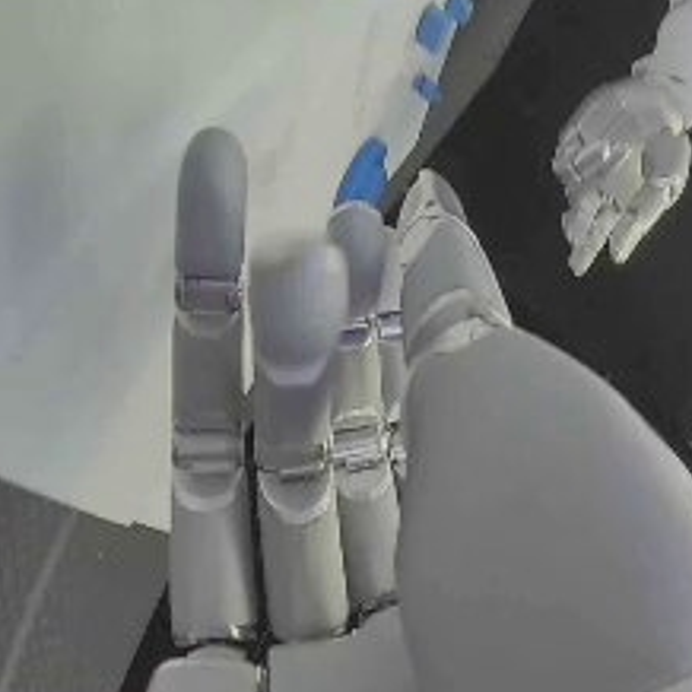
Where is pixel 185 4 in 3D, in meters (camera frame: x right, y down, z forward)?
(-0.047, -0.070, 0.100)

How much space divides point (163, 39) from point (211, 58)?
22 millimetres

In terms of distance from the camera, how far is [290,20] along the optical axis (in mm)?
142

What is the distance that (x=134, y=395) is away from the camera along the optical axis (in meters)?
0.180

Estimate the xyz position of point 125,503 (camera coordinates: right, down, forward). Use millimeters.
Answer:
(-117, 63, 210)

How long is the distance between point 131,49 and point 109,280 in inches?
2.36

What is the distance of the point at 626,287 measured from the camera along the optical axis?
908mm

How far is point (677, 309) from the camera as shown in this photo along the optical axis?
0.865 m

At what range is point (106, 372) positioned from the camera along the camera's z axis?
0.505ft

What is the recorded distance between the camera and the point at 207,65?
122 mm

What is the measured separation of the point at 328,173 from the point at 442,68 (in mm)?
182

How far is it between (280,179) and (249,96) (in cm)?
6.1

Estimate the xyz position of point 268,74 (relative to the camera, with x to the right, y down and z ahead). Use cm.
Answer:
(-3.3, -7.9, 15.1)

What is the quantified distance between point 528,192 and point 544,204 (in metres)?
0.045

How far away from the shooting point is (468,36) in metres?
0.376

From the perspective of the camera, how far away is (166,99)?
116 mm

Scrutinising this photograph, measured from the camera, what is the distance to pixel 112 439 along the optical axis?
177 millimetres
